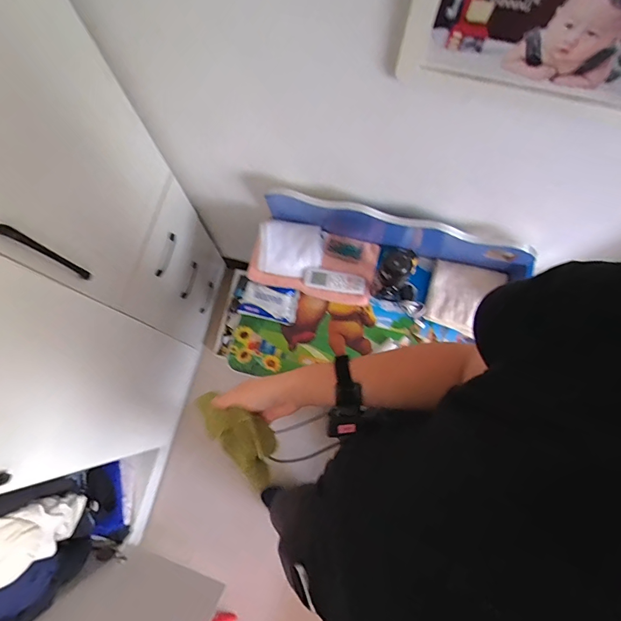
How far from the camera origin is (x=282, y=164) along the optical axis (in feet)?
2.932

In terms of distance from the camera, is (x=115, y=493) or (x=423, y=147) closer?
(x=423, y=147)

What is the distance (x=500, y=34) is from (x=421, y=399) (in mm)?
466

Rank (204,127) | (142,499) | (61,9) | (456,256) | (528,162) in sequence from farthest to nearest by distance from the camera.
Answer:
1. (142,499)
2. (456,256)
3. (204,127)
4. (528,162)
5. (61,9)

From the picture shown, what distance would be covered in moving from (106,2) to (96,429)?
37.56 inches

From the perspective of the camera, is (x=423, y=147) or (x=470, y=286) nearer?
(x=423, y=147)

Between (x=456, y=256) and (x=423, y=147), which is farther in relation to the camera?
(x=456, y=256)

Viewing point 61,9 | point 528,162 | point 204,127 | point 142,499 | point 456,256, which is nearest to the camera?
point 61,9

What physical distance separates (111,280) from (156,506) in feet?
3.072

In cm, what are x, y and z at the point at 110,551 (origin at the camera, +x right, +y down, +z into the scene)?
(-63.7, 76.7, 126.3)

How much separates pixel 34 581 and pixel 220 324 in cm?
90.5

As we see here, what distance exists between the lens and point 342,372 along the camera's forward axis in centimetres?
53.7

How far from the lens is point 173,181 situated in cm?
97.9

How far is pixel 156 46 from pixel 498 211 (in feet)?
2.503

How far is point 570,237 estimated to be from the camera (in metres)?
0.864

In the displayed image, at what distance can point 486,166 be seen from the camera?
743 millimetres

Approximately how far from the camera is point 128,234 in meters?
0.845

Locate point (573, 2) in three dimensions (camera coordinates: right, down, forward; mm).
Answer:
(279, -326, 420)

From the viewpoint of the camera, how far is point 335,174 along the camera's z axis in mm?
878

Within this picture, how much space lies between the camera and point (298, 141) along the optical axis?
83.3 cm

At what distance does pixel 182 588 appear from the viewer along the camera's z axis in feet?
4.010

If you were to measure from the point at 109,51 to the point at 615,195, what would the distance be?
38.86 inches

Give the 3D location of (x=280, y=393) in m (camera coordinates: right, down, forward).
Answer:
(-0.044, 0.118, 0.569)
